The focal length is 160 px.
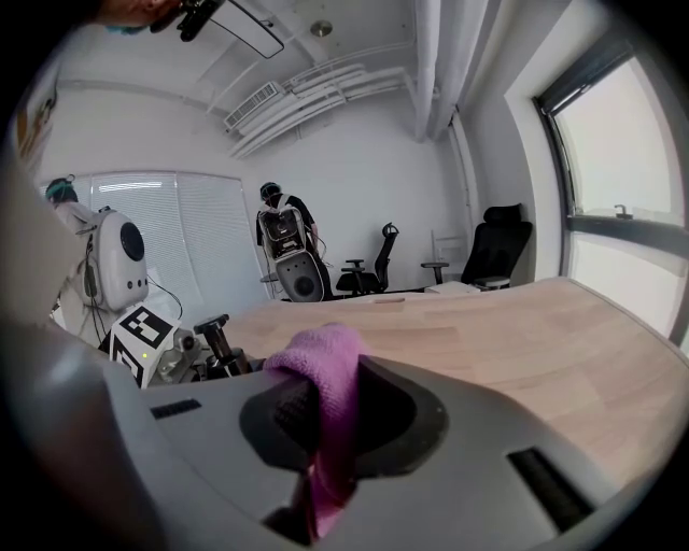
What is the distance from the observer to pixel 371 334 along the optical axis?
1.204 ft

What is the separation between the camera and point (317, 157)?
200.9cm

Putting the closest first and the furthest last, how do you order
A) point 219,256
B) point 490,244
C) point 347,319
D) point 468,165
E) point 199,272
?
point 347,319 → point 490,244 → point 468,165 → point 199,272 → point 219,256

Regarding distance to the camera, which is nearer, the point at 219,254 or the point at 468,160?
the point at 468,160

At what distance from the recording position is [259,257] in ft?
8.239

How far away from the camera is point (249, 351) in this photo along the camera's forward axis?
37.2 centimetres

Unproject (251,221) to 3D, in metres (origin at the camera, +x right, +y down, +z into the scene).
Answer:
(-1.571, -0.880, 2.358)

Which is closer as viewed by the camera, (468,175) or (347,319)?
(347,319)

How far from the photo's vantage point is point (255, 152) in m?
2.277

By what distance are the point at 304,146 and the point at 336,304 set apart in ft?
8.345

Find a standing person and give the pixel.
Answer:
(309,220)

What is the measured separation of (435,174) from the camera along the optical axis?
161.8 cm

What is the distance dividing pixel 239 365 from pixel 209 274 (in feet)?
7.661

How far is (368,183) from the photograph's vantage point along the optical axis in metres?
1.912

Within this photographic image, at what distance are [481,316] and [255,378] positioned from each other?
43.4 cm

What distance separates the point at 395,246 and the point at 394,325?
1781 mm

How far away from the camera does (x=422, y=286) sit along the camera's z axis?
2.027m

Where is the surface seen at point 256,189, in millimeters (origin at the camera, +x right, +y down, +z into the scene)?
(-1572, -1472, 2412)
